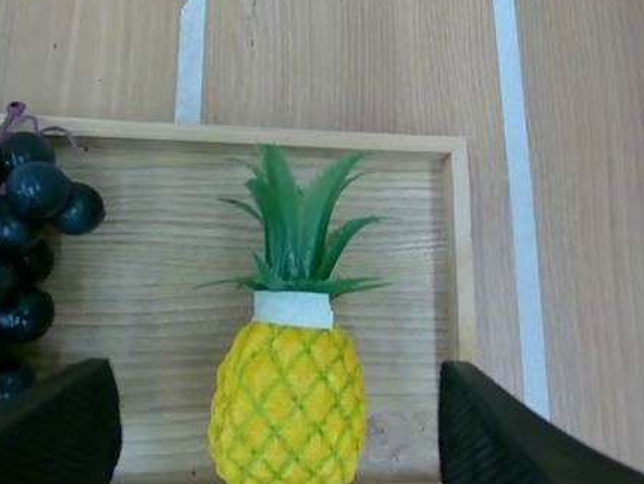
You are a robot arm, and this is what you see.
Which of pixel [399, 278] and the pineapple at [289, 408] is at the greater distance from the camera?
pixel [399, 278]
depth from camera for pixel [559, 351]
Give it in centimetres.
27.3 centimetres
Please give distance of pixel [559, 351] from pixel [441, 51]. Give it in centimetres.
16.2 centimetres
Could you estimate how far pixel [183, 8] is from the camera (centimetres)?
29.0 centimetres
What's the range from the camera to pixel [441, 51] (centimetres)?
29.7 centimetres
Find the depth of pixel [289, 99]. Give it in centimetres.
28.6 centimetres
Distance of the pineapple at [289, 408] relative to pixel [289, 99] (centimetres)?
15.5 centimetres
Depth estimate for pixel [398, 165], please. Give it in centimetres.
27.3 centimetres
